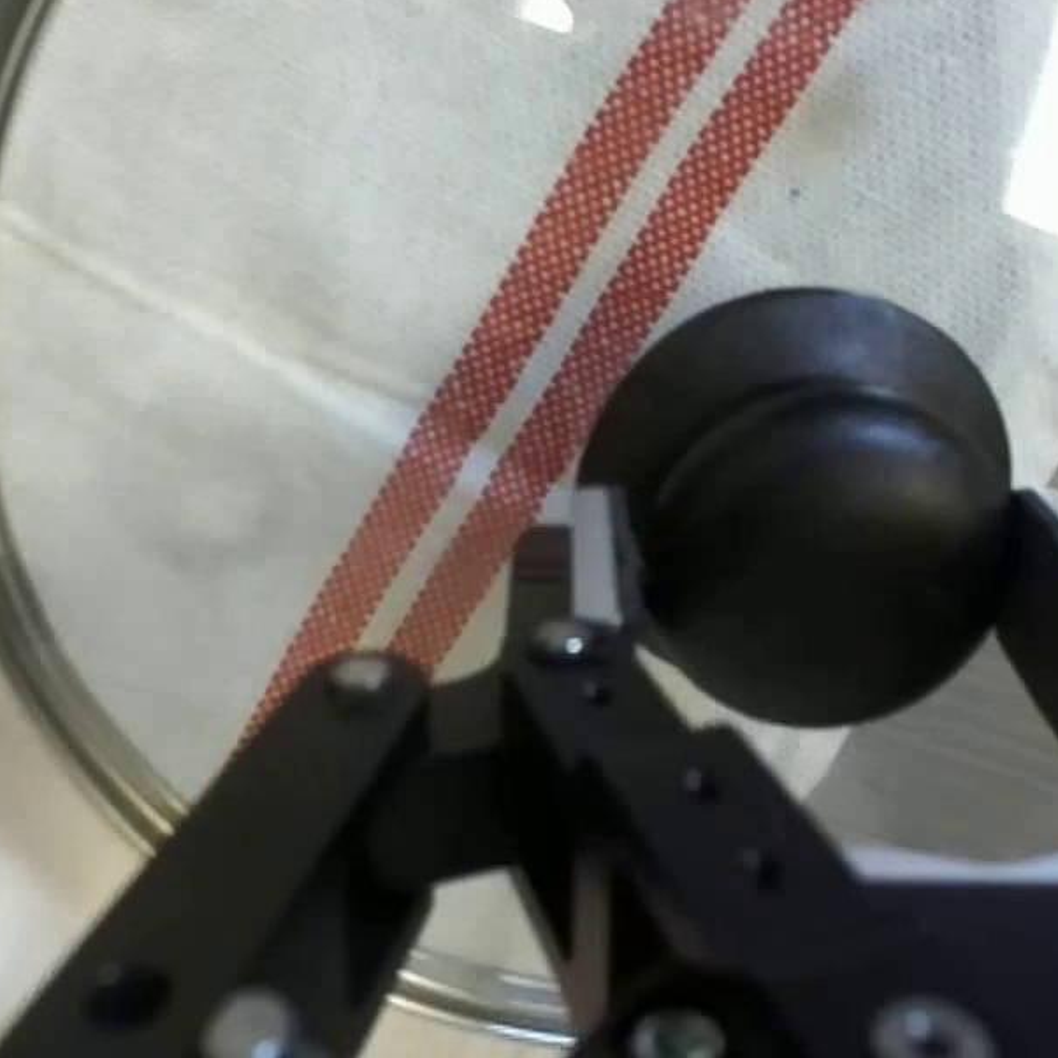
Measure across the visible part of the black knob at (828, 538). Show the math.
Actual size ~ 5.6 cm
Edges: (734, 300), (896, 710)
Apparent size = sqrt((896 - 734)**2 + (710 - 300)**2) = 441 px
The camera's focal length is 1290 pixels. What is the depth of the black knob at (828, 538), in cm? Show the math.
Depth = focal length * actual size / apparent size = 1290 * 5.6 / 441 = 16.4 cm
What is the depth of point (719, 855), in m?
0.090
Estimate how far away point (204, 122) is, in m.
0.194
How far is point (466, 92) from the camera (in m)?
0.194
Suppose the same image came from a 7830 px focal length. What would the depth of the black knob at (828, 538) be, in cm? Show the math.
Depth = focal length * actual size / apparent size = 7830 * 5.6 / 441 = 99.4 cm
